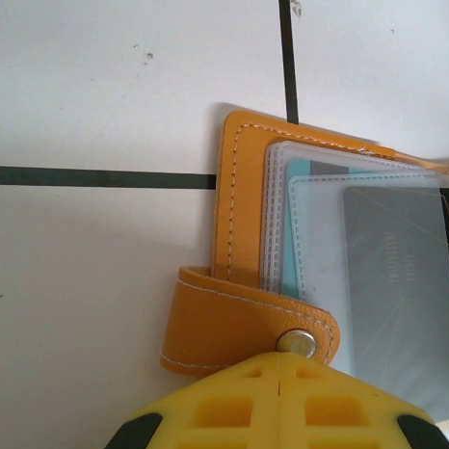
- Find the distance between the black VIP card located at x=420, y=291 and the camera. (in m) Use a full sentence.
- Looking through the camera, the black VIP card located at x=420, y=291 is about 0.110 m away.
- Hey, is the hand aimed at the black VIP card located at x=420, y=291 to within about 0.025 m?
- no
